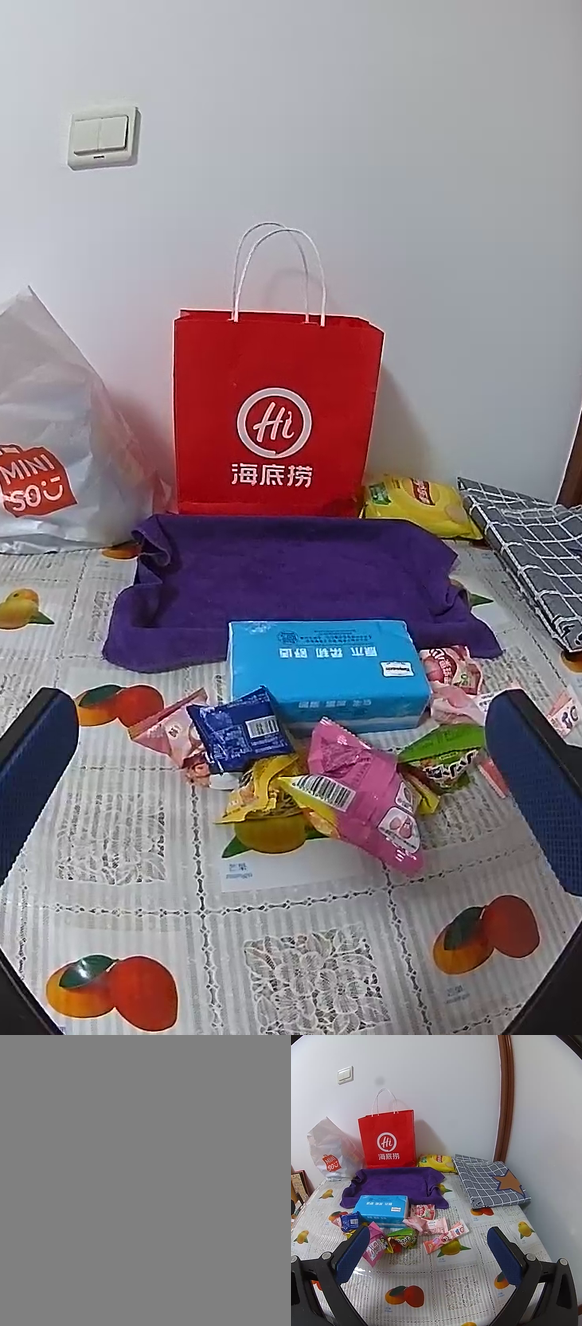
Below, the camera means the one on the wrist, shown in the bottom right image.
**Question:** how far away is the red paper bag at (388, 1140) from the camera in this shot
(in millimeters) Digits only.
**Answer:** 525

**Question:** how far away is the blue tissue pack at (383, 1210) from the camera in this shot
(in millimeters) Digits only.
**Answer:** 343

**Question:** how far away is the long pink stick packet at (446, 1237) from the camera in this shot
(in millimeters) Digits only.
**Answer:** 323

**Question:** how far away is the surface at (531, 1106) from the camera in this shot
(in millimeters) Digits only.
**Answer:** 418

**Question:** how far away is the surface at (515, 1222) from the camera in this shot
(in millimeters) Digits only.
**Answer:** 387

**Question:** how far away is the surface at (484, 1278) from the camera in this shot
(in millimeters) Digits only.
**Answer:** 245

